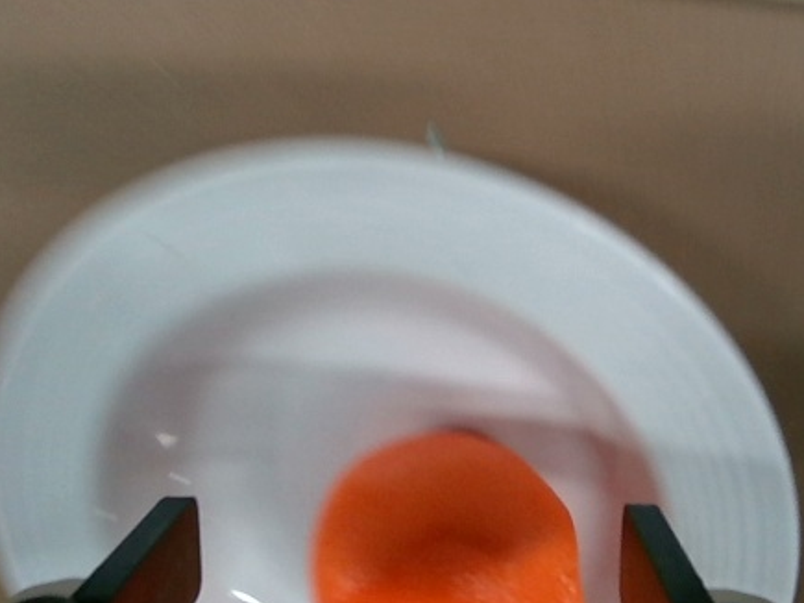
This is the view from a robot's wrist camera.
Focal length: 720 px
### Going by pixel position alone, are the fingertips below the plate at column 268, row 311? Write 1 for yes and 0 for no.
1.

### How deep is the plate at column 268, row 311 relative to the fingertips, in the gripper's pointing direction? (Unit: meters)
0.030 m.

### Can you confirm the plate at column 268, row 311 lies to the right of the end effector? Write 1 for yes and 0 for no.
0

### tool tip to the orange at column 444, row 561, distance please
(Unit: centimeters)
1.1 cm.

